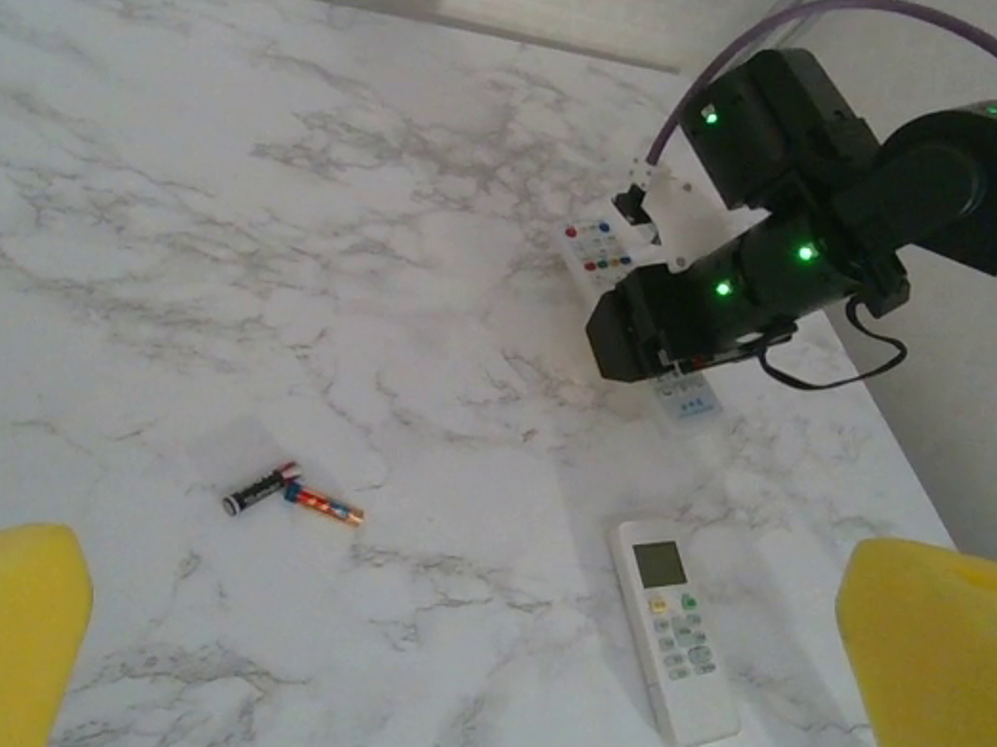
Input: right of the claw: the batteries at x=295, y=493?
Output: no
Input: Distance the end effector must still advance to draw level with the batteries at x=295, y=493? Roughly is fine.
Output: approx. 0.23 metres
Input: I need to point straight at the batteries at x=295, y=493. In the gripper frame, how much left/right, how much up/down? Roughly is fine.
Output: left: 0.09 metres and down: 0.19 metres
